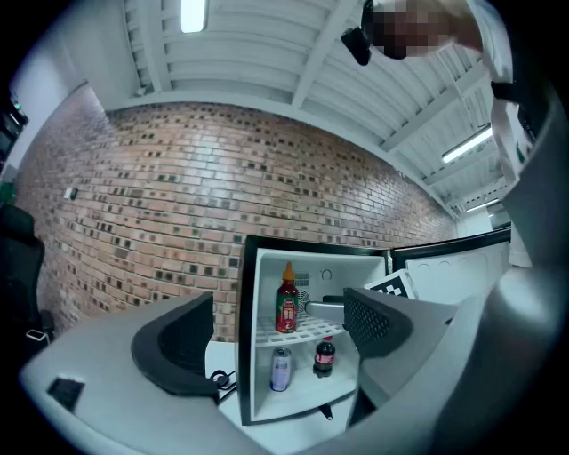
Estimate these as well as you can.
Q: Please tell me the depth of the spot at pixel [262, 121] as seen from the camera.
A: 992 mm.
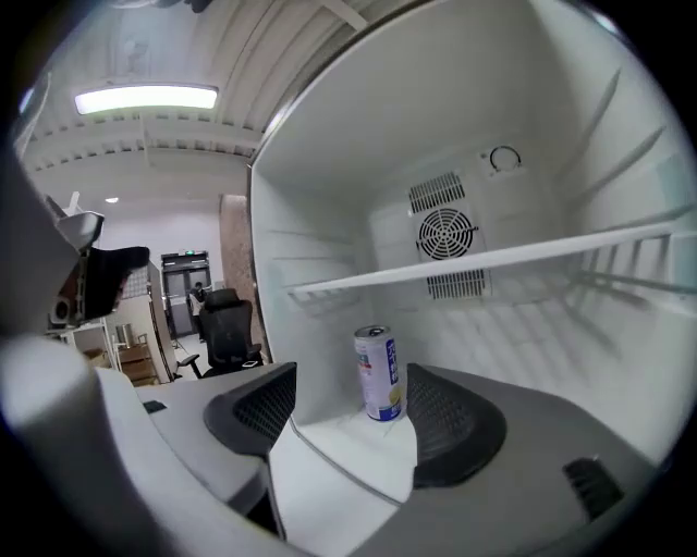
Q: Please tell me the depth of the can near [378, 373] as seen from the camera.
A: 184 mm.
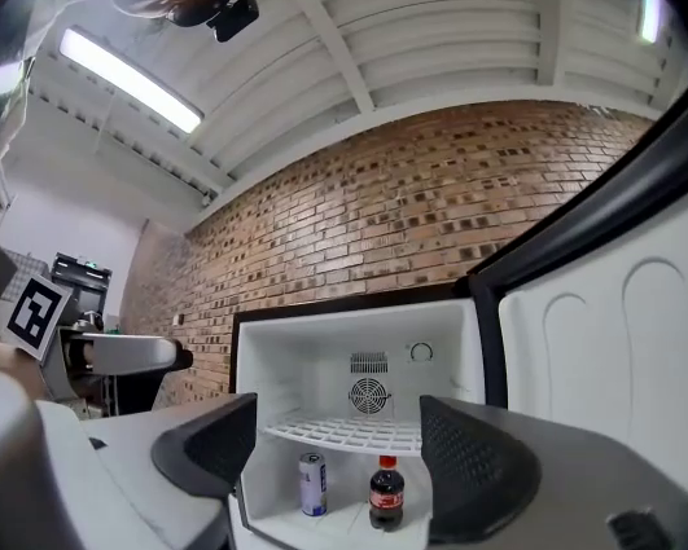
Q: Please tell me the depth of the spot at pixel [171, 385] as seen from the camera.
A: 1228 mm.
